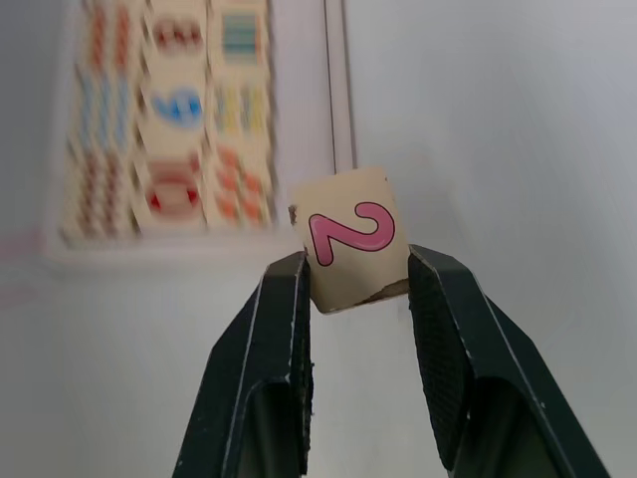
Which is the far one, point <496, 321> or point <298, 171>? point <298, 171>
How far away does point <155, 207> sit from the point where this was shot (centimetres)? approx. 15.9 cm
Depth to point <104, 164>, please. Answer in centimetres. approx. 16.1 cm
